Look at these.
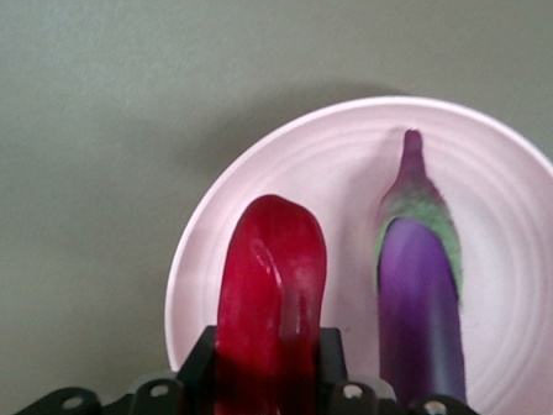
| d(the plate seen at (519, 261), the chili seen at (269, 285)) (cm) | 15.5 |
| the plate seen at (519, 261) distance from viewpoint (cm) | 22.9 |
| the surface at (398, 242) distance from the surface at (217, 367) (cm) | 9.3 |
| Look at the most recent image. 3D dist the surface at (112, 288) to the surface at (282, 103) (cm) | 12.1 |
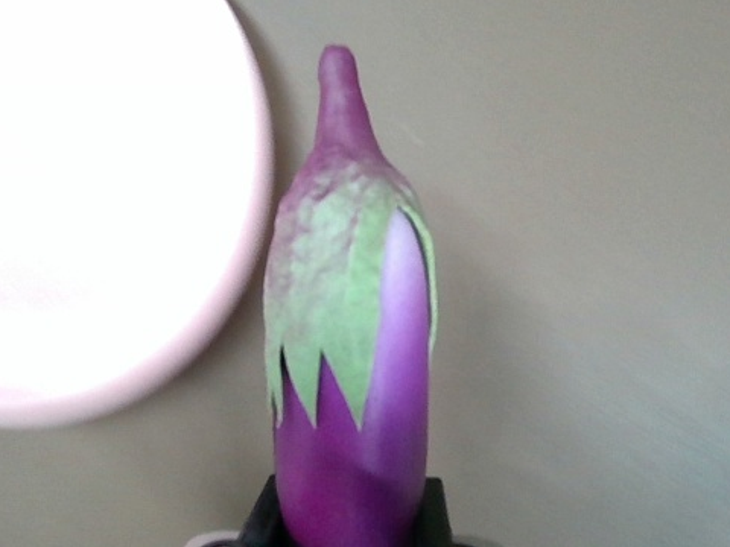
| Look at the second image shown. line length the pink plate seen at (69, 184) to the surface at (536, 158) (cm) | 18.1 |
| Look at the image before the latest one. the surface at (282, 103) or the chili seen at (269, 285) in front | chili seen at (269, 285) |
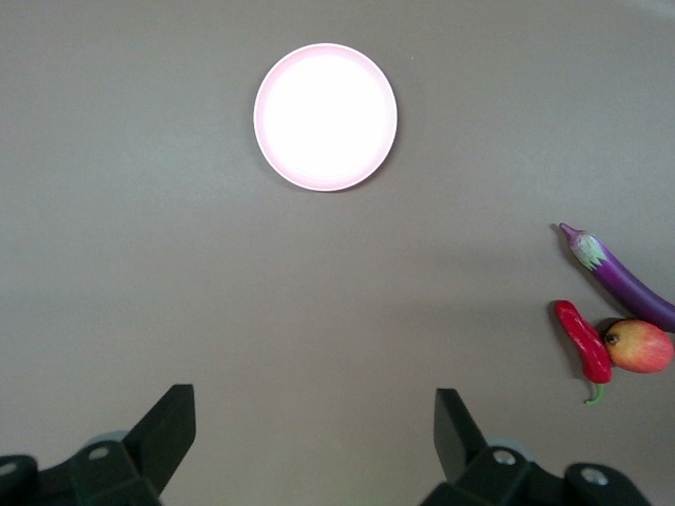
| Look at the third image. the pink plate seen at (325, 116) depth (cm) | 57.8 |
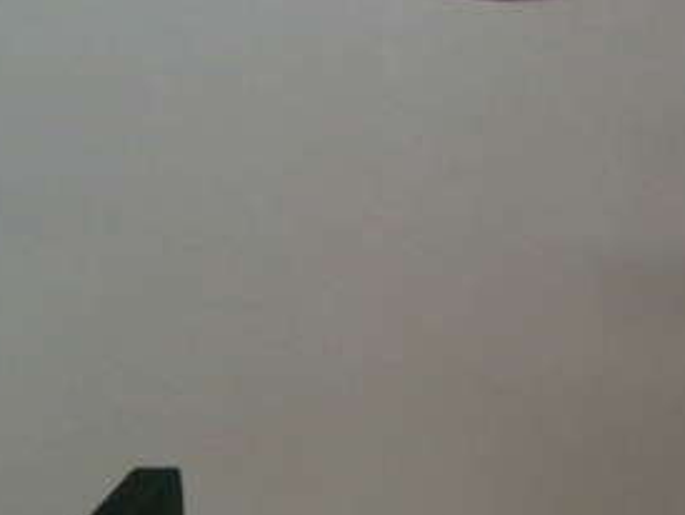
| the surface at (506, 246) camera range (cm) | 58.4 |
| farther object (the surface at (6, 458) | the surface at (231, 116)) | surface at (6, 458) |
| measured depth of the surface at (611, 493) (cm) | 61.1 |
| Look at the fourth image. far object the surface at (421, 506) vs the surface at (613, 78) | surface at (421, 506) |
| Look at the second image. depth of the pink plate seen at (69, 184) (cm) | 23.5 |
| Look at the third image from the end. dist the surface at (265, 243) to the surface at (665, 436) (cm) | 17.7 |
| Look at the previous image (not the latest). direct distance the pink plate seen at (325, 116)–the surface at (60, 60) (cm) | 39.1 |
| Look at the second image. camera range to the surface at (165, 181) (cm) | 23.1 |
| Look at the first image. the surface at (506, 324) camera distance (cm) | 23.6 |
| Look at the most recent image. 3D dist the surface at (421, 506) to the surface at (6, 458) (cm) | 27.0 |
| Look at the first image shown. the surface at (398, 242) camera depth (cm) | 19.7 |
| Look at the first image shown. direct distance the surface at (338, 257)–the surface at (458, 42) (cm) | 11.7 |
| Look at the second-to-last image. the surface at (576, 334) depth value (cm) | 59.0 |
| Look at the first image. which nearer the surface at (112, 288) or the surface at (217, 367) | surface at (217, 367) |
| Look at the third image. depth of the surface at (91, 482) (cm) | 9.2 |
